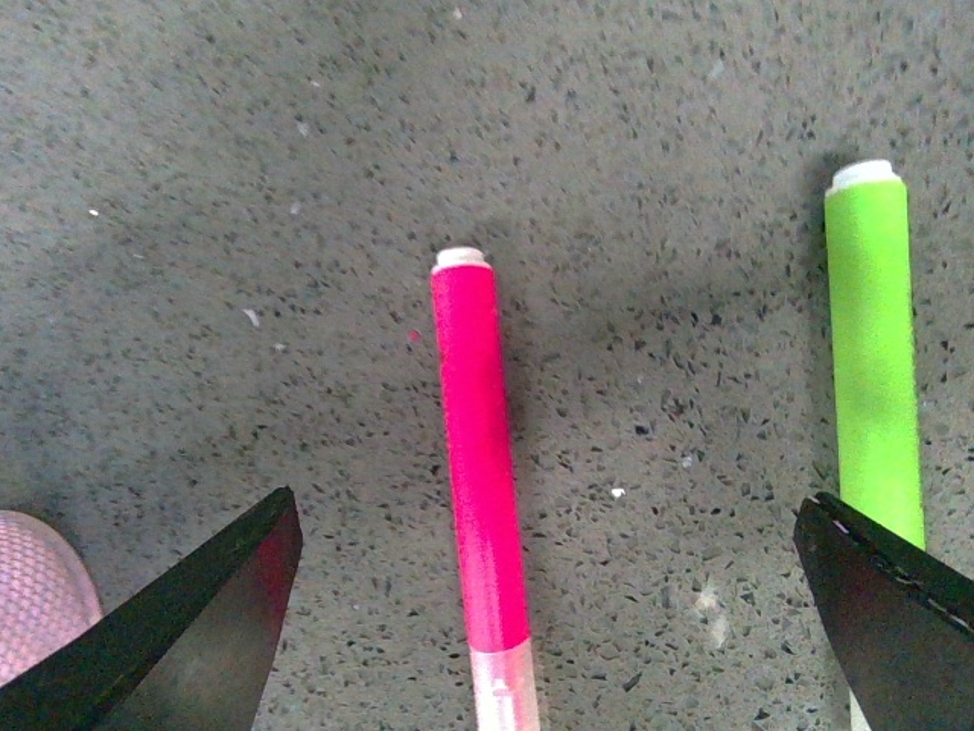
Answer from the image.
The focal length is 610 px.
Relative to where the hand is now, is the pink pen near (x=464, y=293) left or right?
left

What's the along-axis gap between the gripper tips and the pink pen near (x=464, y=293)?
2.4 in

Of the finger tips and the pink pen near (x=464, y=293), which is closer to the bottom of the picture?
the finger tips

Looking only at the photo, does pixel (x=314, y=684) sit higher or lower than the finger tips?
lower

